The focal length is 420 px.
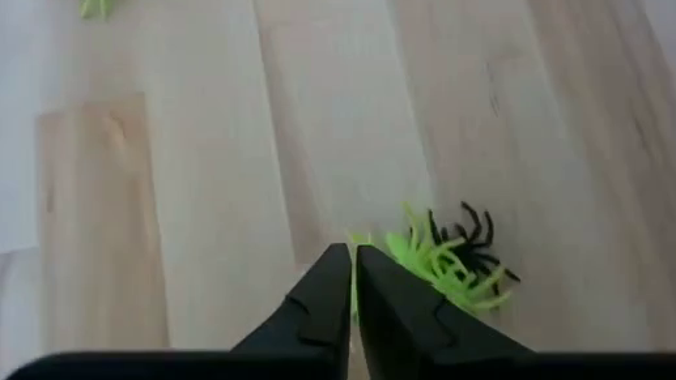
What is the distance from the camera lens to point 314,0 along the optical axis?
148 mm

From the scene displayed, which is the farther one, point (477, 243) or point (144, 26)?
point (144, 26)

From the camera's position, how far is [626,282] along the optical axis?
4.88 inches

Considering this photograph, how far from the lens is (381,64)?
0.464 ft

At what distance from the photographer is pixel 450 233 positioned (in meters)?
0.130

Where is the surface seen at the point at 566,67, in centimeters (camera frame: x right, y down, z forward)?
(7.2, -3.9, 13.7)

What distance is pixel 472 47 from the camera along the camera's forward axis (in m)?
0.140

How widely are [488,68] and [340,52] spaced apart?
0.048 meters

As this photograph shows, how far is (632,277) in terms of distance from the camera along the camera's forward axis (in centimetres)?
12.4

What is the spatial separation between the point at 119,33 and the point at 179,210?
72 mm

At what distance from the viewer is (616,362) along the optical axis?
3.6cm

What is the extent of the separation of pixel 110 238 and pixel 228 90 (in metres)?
0.063

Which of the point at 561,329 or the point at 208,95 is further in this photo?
the point at 208,95

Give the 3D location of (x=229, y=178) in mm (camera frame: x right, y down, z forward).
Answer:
(-36, -4, 138)

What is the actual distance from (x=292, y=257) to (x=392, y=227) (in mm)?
32

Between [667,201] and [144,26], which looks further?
[144,26]

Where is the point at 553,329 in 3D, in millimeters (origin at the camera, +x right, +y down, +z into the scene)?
(61, 40, 123)

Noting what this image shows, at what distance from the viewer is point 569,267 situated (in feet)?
0.412

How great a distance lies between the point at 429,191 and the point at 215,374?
0.349ft

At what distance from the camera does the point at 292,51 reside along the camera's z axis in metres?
0.145

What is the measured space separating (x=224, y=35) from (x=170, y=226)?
6.9 centimetres
